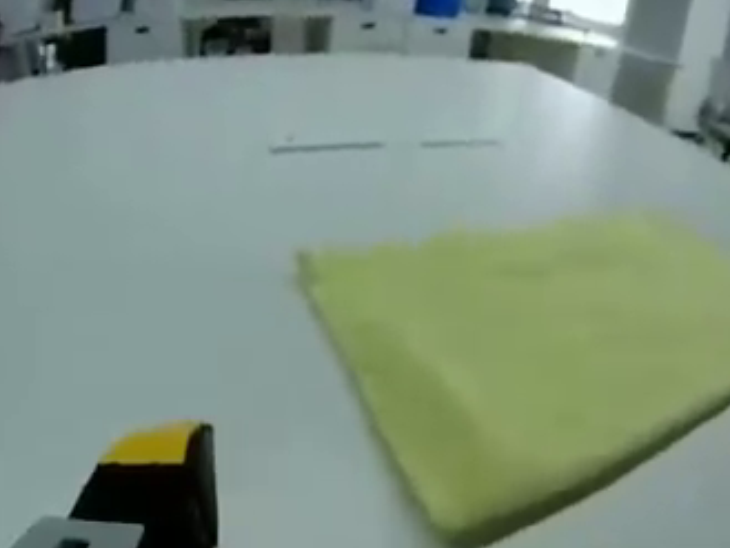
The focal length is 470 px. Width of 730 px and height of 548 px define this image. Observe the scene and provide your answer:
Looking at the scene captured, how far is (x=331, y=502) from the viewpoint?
0.190m

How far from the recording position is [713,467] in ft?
0.609

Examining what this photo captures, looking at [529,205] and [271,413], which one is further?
[529,205]

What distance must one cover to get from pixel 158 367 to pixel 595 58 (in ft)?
10.607

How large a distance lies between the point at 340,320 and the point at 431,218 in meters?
0.156

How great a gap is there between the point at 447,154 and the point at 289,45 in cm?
443.2

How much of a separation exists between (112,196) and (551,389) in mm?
408

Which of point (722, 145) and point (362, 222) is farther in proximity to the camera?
point (722, 145)

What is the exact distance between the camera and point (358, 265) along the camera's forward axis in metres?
0.332

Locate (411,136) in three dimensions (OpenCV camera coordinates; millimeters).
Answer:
(55, -170, 567)

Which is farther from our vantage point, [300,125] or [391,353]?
[300,125]

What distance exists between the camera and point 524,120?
0.674 metres

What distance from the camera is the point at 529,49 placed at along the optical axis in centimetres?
290.9

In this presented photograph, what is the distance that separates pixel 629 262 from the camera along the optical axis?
0.349 metres

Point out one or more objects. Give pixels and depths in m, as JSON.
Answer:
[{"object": "yellow-green garment", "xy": [555, 353], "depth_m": 0.263}, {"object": "white table", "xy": [89, 265], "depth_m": 0.317}]

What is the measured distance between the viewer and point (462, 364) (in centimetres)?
25.6

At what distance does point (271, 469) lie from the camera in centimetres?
20.2

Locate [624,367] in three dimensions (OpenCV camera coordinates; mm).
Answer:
(154, 61, 252)
